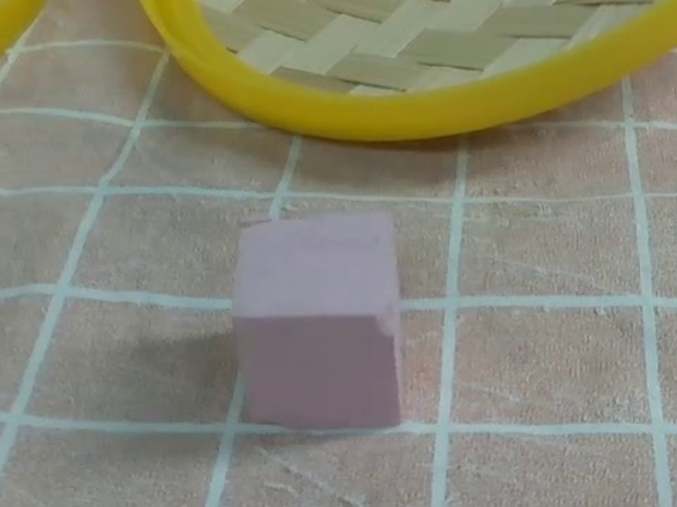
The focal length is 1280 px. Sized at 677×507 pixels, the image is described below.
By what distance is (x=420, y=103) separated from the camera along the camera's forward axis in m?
0.347

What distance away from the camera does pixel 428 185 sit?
1.138 ft

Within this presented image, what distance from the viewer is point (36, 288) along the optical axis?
0.329 meters

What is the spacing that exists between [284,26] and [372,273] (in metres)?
0.157

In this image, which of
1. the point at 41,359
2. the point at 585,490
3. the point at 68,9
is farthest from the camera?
the point at 68,9

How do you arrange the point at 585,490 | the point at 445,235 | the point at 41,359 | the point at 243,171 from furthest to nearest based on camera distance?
the point at 243,171, the point at 445,235, the point at 41,359, the point at 585,490

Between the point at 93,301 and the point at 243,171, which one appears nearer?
the point at 93,301

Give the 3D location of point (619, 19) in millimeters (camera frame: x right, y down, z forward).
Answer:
(78, -65, 354)

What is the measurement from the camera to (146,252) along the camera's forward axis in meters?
0.336

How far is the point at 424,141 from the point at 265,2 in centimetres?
8.7

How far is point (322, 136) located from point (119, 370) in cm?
9.7

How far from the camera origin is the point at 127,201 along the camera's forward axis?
0.353 m

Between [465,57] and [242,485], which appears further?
[465,57]

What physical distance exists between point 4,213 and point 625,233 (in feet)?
0.539

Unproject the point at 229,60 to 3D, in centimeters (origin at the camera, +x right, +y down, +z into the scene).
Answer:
(-3.2, -5.8, 39.0)

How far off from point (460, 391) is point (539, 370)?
1.9 centimetres

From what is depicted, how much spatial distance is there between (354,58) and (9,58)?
110 mm

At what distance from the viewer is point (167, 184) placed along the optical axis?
0.358 m

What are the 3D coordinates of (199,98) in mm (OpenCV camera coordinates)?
(-41, -46, 390)

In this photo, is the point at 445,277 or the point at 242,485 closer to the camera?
the point at 242,485

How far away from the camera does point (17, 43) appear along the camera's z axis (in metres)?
0.422

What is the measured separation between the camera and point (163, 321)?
316 mm

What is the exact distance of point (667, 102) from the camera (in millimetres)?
370
